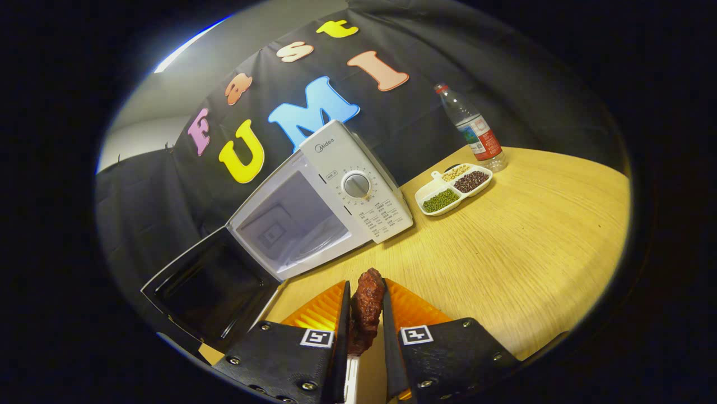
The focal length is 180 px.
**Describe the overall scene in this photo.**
A gripper with orange fingers holds a reddish-brown piece of what looks like food in front of a white microwave with its door open. A divided white dish of beans or grains and a plastic bottle sit on the table to the right. Colorful letters reading "Fast UMI" hang on a dark cloth backdrop behind them.

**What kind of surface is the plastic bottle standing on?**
It is standing on a light wood-grain tabletop.

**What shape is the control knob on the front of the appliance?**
Round

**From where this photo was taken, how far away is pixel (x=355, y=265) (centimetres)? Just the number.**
33.0

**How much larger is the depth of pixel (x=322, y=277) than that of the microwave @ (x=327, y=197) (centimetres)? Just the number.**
5.8

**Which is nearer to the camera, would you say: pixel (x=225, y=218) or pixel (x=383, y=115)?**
pixel (x=383, y=115)

